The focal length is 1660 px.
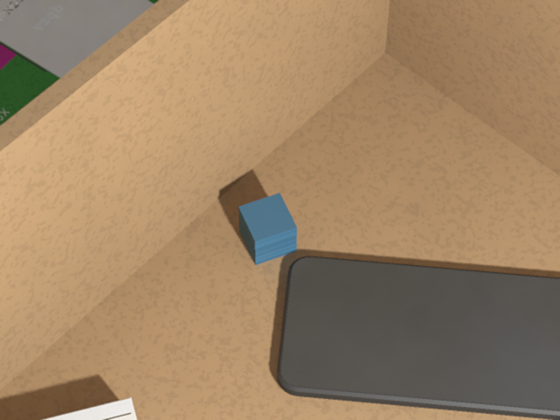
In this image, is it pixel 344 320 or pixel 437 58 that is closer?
pixel 344 320

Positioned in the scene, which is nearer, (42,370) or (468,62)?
(42,370)

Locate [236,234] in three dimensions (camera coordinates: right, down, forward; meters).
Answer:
(-0.022, 0.013, 0.844)

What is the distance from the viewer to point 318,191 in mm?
859

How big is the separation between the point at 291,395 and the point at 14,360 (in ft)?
0.437

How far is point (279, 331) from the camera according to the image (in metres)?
0.814

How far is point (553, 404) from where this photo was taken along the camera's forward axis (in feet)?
2.571

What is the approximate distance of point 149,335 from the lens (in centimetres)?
81.2

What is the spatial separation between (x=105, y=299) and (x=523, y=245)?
21.3cm

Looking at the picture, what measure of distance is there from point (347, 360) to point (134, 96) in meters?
0.171

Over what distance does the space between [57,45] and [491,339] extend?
103.7cm

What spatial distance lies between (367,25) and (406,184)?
3.38 inches

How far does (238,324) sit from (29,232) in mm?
135

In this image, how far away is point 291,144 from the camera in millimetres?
875

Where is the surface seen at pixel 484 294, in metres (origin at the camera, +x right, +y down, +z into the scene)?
(0.101, 0.042, 0.816)

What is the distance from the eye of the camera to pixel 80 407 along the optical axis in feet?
2.594

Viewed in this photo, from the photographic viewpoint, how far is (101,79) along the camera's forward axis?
0.695 metres

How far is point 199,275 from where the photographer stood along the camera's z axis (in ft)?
2.727

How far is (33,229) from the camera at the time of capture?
727 millimetres

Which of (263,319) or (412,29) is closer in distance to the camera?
(263,319)

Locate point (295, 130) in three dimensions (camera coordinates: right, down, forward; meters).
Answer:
(0.008, -0.042, 0.880)
